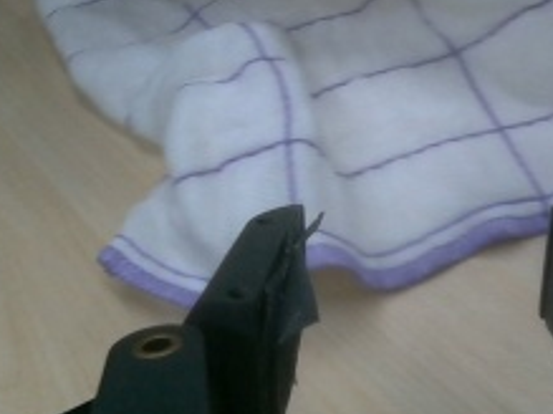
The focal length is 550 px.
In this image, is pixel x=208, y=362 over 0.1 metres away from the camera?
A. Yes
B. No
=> B
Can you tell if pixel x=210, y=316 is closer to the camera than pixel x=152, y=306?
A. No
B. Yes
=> B
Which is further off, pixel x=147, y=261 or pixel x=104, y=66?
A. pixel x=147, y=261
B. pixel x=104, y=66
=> B
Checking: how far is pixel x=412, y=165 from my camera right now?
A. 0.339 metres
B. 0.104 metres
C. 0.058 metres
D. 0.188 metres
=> D
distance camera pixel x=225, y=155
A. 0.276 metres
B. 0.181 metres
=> B
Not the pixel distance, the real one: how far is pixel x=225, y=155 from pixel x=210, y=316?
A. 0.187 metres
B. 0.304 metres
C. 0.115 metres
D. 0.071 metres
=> C
